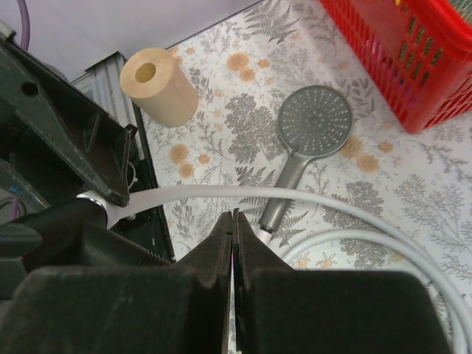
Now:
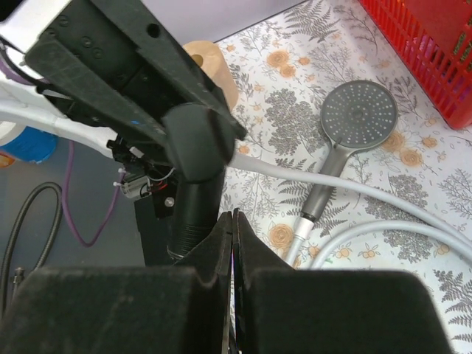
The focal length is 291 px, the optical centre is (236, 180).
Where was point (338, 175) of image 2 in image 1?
[296, 184]
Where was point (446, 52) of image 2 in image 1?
[394, 58]
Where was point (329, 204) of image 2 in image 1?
[287, 213]
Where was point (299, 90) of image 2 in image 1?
[258, 94]
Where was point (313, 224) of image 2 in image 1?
[271, 235]
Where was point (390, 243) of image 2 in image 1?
[347, 252]
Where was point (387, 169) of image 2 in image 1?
[345, 176]
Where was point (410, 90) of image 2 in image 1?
[368, 92]
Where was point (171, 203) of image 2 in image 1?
[133, 217]
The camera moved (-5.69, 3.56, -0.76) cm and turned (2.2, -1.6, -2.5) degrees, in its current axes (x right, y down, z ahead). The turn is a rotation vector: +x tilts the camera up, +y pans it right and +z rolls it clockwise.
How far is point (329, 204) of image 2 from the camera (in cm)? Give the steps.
In image 1: (287, 213)
Lens distortion: small
Corrected for the turn = (287, 213) rotated by (-2.2, 1.6, 2.5) degrees = (294, 227)
Parallax in x = 294 − 329 = -35 px
Pixels from centre = 294 − 236 = 58 px
Depth = (focal length × move right − pixels from centre × move ahead) ÷ parallax = (291 × (-5.69) − 58 × (-0.76)) ÷ (-35) = (-1655.79 − (-44.08)) ÷ (-35) = -1611.71 ÷ (-35) = 46.0 cm
